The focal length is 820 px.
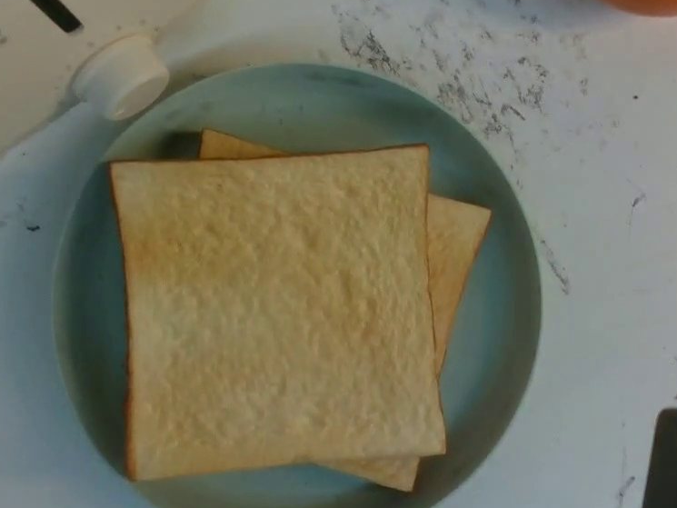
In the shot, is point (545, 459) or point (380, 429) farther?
point (545, 459)

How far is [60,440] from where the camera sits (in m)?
0.307

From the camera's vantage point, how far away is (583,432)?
1.128ft

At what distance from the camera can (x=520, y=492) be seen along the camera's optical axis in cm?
34.1

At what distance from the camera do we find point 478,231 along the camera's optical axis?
29.4cm

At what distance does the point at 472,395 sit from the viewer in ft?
1.008

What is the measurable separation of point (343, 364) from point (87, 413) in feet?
0.303

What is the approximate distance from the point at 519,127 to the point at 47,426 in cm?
22.1

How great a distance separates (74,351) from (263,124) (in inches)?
4.15

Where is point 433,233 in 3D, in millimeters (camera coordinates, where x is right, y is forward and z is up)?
(33, 286, 7)

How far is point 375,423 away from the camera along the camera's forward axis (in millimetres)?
276

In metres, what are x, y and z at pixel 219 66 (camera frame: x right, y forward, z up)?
(-0.048, 0.335, 0.075)

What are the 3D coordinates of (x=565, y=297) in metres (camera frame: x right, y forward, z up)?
(0.098, 0.347, -0.019)

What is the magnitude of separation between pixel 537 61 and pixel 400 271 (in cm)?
13.2

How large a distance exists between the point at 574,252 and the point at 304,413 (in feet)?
0.475

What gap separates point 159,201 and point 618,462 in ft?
0.715

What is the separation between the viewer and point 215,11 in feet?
1.119

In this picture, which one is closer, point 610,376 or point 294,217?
point 294,217

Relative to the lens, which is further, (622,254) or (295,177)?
(622,254)

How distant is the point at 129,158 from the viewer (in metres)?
0.302

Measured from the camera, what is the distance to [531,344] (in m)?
0.304
